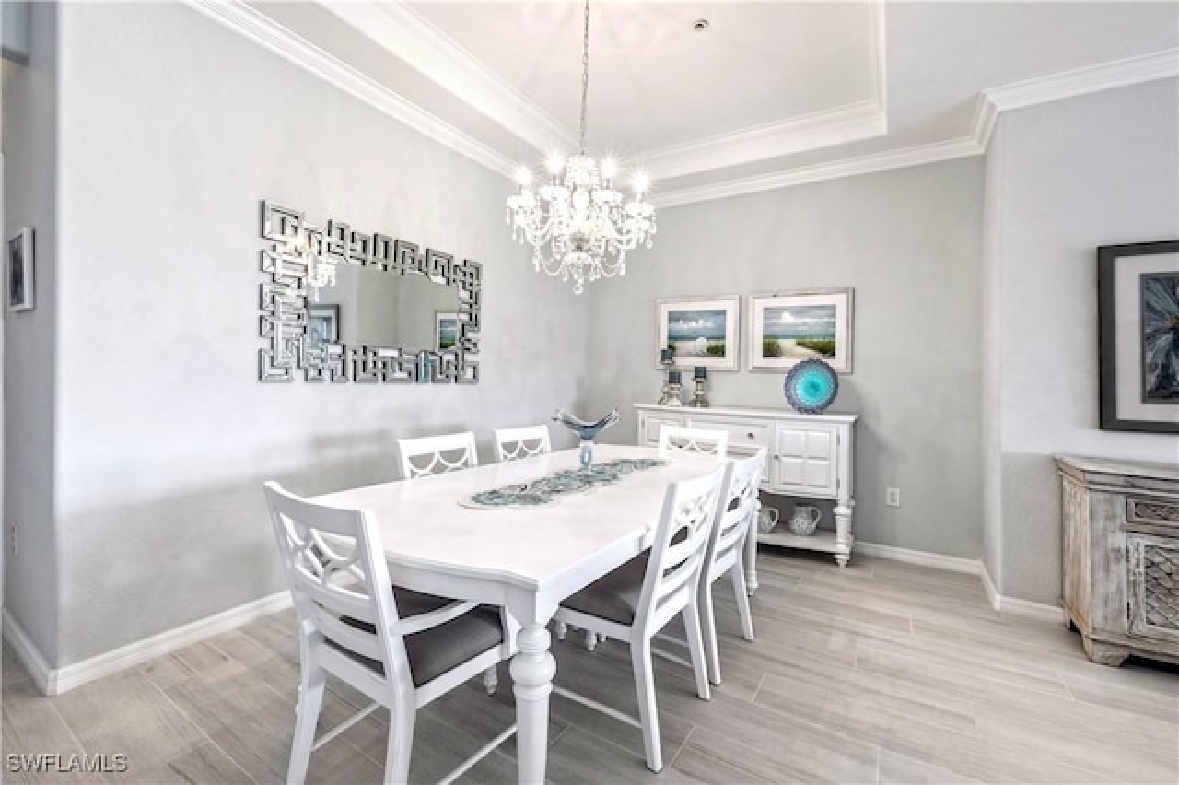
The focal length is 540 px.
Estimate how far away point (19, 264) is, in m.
2.150
